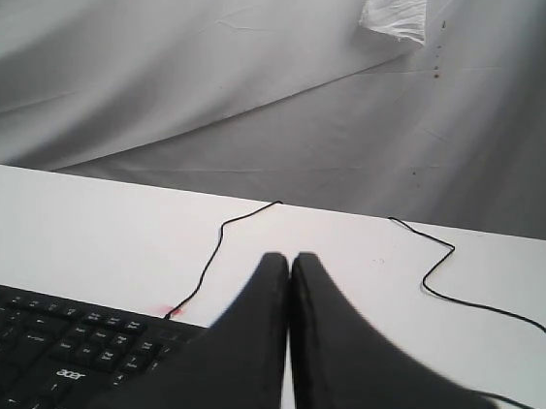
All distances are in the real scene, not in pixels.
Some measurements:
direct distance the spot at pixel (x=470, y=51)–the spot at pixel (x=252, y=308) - 1.141 m
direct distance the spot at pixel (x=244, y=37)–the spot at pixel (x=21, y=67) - 0.608 m
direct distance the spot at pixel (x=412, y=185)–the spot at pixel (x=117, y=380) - 0.981 m
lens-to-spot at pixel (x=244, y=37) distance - 1.141 m
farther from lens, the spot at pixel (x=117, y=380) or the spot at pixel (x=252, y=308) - The spot at pixel (x=117, y=380)
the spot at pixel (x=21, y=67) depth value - 1.268 m
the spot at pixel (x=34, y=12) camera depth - 1.198 m
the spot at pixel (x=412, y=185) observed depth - 1.211 m
